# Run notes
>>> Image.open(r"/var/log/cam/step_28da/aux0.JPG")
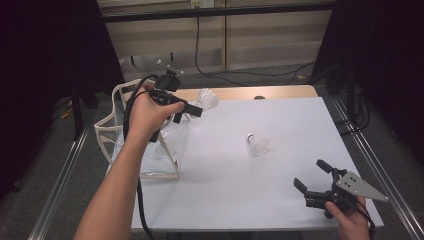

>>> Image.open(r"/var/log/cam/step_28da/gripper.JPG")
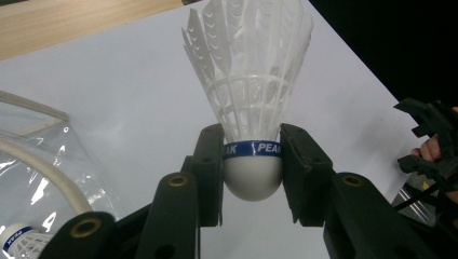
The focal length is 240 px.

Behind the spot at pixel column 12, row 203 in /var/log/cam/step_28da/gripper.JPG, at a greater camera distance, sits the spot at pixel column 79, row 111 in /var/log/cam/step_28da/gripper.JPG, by 5.2 centimetres.
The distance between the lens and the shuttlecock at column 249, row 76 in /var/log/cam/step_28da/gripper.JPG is 7.9 centimetres.
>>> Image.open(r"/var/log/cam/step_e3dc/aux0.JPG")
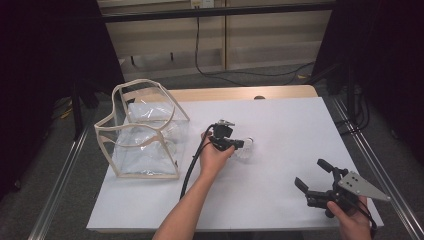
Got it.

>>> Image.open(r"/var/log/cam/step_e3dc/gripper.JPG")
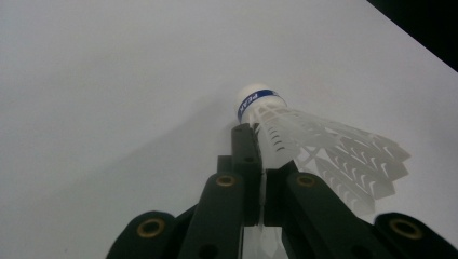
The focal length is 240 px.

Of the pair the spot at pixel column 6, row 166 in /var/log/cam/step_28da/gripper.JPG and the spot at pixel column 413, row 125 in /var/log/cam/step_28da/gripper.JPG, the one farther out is the spot at pixel column 413, row 125 in /var/log/cam/step_28da/gripper.JPG.
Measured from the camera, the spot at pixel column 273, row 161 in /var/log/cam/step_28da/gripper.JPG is 8.9 centimetres away.
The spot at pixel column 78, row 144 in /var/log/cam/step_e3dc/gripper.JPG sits 11.5 centimetres from the camera.
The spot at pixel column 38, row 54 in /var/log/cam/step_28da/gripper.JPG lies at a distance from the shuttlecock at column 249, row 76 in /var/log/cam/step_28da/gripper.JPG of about 35.5 centimetres.
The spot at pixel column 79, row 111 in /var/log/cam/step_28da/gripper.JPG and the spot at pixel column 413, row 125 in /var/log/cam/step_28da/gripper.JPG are 62.0 centimetres apart.
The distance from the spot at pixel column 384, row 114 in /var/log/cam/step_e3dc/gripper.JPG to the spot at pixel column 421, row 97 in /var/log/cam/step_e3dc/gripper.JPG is 7.6 centimetres.
